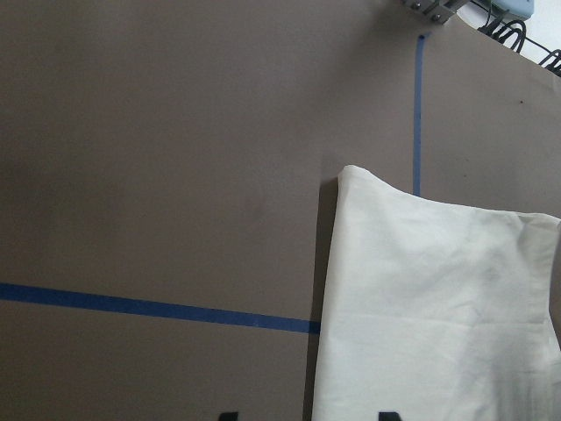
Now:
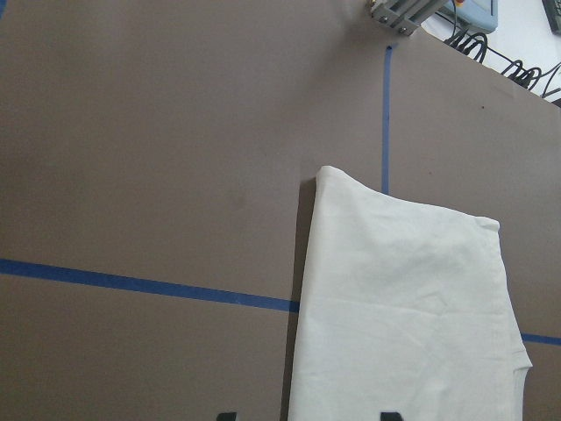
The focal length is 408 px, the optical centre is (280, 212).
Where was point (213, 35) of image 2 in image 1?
[226, 25]
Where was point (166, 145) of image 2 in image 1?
[175, 149]
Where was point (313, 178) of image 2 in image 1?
[335, 179]
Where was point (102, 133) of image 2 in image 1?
[105, 138]
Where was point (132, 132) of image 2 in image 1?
[139, 135]
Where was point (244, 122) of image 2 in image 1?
[260, 121]
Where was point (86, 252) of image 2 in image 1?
[90, 270]
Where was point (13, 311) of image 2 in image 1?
[12, 338]
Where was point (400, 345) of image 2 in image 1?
[430, 361]
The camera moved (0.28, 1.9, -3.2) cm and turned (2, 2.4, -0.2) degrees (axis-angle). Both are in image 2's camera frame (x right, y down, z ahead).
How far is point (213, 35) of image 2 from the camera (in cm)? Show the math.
Same point in image 1: (226, 25)
Lens distortion: small
Without the rotation = (226, 25) rotated by (-2, -2.4, 0.2) degrees = (210, 41)
Disparity in y = 41 - 35 = 6 px, too small to triangulate
Estimated depth ≈ 40.1 cm
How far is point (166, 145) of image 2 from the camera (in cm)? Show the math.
Same point in image 1: (175, 149)
Lens distortion: small
Without the rotation = (175, 149) rotated by (-2, -2.4, 0.2) degrees = (157, 162)
Disparity in y = 162 - 145 = 17 px
Pixels from centre = 162 - 212 = -50 px
Depth = (focal length * move down - pixels from centre * move ahead) / disparity = (408 * 1.9 - (-50) * (-3.2)) / 17 = (775.2 - 160) / 17 = 615.2 / 17 = 36.2 cm
